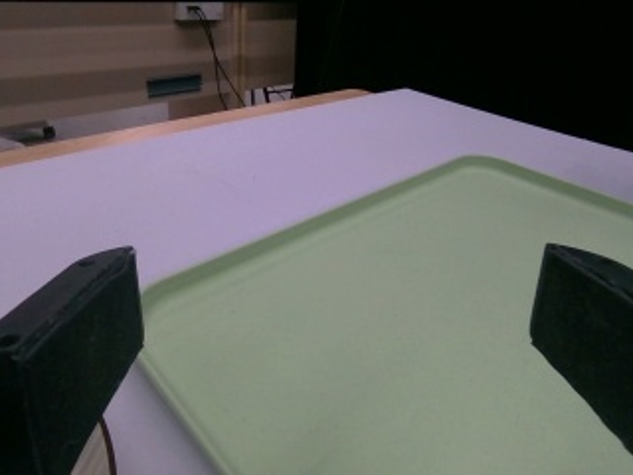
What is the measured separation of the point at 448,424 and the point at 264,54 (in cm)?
166.9

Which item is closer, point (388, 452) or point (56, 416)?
point (56, 416)

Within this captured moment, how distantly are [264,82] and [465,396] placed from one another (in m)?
1.68

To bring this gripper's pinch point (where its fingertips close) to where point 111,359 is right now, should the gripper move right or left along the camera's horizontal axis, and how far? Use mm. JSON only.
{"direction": "left", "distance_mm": 41}

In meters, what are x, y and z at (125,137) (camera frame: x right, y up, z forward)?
(-0.216, 0.113, 0.472)

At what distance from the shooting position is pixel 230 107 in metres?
1.65

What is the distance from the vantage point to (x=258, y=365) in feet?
0.65

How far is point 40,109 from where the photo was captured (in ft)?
3.90

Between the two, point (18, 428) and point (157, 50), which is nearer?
point (18, 428)

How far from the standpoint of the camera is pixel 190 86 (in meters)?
1.49

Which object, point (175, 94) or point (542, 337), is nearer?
point (542, 337)

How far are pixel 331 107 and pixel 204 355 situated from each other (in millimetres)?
441

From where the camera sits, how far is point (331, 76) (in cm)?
143.8

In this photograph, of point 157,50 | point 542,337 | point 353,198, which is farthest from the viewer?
point 157,50

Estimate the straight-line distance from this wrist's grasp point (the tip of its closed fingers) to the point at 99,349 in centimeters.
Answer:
5.9

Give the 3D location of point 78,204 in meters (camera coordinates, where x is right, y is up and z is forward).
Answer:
(-0.176, 0.024, 0.306)

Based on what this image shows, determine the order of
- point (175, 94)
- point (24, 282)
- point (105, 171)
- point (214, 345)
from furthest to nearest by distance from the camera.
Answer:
1. point (175, 94)
2. point (105, 171)
3. point (24, 282)
4. point (214, 345)

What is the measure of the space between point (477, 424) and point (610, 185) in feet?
1.16

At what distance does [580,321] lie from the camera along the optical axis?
0.08 m

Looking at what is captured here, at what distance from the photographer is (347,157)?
0.43 m

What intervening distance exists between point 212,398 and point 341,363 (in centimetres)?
6.2

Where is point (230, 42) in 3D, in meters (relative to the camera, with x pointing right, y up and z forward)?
(-0.310, 0.698, 1.518)

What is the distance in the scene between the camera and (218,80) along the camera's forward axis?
155.6 centimetres

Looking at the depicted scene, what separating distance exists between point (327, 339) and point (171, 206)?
169 millimetres

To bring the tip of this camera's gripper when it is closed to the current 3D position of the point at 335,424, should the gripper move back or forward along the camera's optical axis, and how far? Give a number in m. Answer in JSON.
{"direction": "forward", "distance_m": 0.063}

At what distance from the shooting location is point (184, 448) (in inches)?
6.39

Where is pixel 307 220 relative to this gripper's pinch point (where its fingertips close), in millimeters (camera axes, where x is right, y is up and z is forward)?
(-9, 19, 178)
